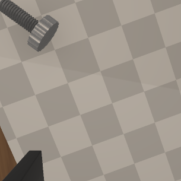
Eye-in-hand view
Pointing the fingers straight at the bolt at (28, 22) calls for a shift of 0.089 m left and 0.087 m up.
